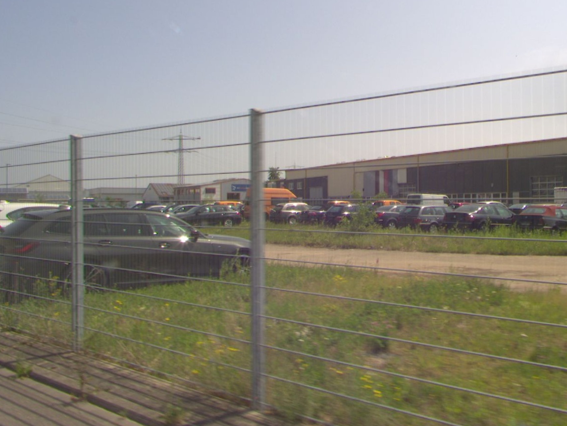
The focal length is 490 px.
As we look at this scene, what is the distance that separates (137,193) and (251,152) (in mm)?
1537

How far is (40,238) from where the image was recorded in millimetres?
5713

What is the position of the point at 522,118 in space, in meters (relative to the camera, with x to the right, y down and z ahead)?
(1.21, -0.46, 2.32)

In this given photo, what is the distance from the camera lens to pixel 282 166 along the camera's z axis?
3373 millimetres

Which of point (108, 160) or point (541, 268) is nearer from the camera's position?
point (108, 160)

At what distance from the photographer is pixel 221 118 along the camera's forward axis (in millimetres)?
3785

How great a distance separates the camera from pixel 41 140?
568 centimetres

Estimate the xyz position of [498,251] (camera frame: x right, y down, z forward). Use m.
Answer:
(7.04, 1.23, 15.20)

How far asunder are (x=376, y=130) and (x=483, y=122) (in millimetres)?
647

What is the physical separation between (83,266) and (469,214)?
1693cm

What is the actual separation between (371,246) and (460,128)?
51.1 feet

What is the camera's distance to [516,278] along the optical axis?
10.6 meters

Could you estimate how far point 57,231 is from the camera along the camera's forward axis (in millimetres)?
5466

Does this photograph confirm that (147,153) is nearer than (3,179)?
Yes

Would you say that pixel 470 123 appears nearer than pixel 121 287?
Yes

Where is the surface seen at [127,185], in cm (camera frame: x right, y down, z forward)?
(-139, -24, 465)

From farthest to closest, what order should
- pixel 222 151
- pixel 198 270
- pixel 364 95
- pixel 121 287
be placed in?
pixel 198 270 → pixel 121 287 → pixel 222 151 → pixel 364 95

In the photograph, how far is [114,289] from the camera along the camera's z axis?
850 cm

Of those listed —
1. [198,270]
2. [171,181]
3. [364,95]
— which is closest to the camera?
[364,95]

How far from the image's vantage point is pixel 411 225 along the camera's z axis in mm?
20929

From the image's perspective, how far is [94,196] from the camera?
4.94m

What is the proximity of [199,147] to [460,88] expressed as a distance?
2153 mm

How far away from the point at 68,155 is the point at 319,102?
3.26 meters
